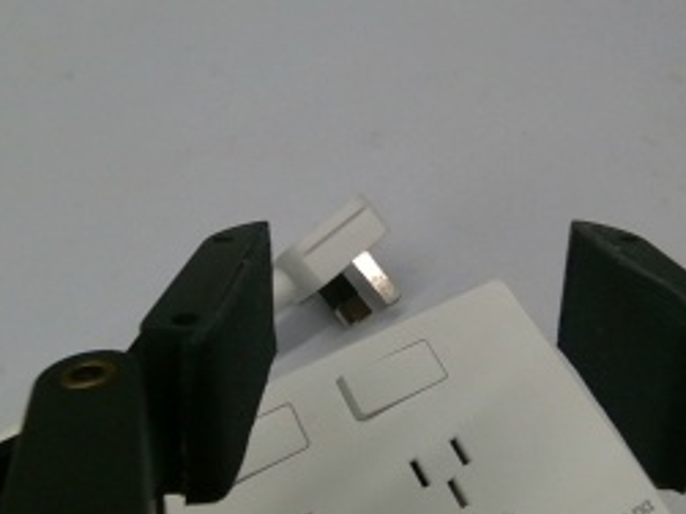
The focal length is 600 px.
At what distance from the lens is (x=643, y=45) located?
0.29 meters

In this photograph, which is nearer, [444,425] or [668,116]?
[444,425]

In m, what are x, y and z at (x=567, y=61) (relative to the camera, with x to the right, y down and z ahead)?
(0.109, -0.095, 0.281)

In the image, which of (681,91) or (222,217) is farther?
(681,91)

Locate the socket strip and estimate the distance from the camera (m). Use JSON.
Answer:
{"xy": [444, 468], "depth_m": 0.157}

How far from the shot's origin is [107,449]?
0.06 metres

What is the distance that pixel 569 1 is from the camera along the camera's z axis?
30.5 centimetres

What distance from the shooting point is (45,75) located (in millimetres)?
274

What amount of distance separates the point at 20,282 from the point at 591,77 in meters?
0.26

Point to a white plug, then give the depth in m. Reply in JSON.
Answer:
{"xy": [340, 255], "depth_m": 0.185}

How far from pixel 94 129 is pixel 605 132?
0.22 m

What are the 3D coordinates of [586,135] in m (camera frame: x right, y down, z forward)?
(0.107, -0.054, 0.255)

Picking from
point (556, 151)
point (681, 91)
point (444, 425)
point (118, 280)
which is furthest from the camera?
point (681, 91)

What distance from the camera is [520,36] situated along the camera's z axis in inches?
11.43

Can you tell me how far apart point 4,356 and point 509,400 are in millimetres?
164

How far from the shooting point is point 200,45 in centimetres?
28.5

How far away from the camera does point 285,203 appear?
0.24 meters

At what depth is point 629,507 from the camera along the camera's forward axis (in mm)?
151

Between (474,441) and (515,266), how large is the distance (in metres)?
0.08
